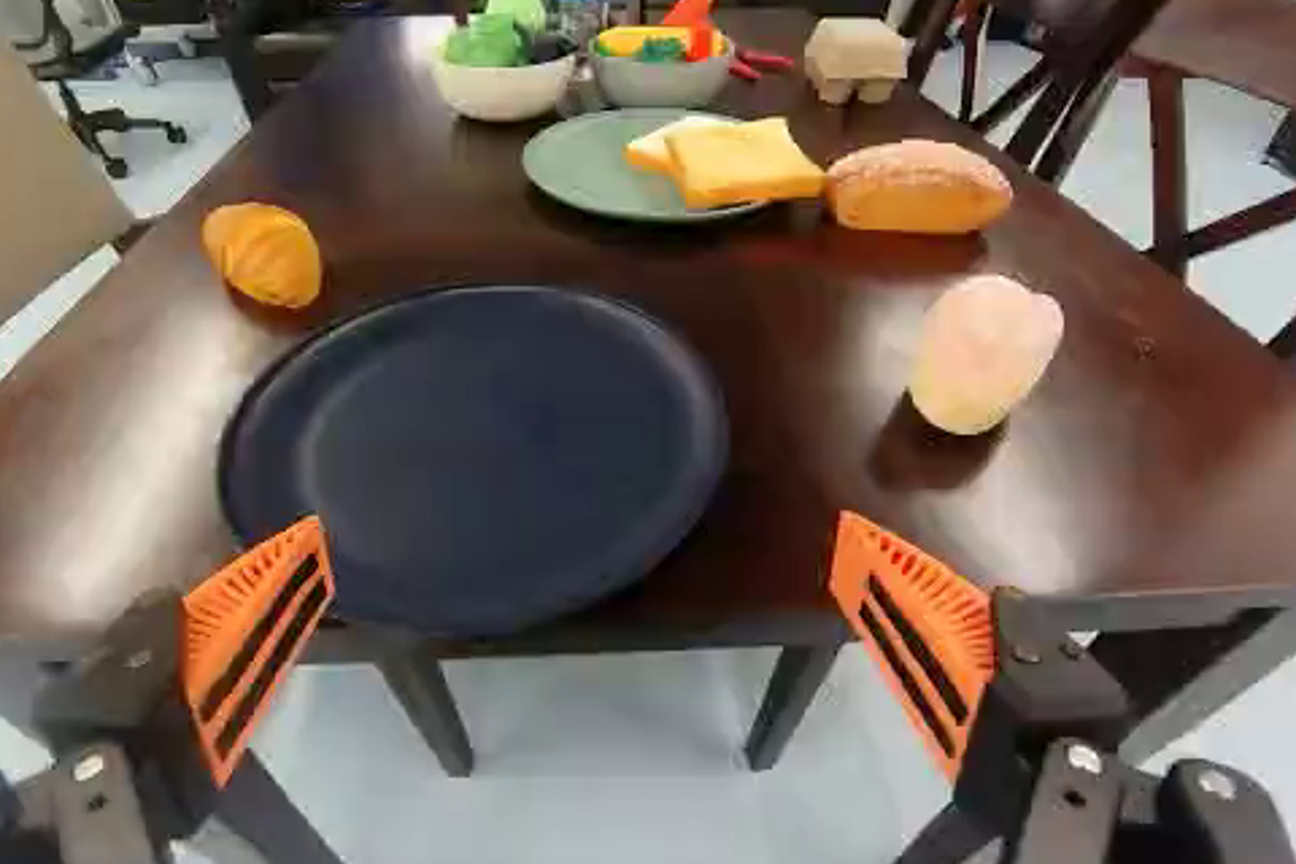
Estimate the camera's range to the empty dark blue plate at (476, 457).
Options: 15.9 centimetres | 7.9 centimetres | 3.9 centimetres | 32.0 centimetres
32.0 centimetres
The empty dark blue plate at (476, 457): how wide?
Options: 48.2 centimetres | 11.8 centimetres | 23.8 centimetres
23.8 centimetres
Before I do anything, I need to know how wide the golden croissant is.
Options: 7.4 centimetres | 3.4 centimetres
7.4 centimetres
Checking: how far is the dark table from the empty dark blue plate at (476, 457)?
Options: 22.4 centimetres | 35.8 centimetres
22.4 centimetres
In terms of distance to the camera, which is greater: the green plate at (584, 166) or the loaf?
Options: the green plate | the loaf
the green plate
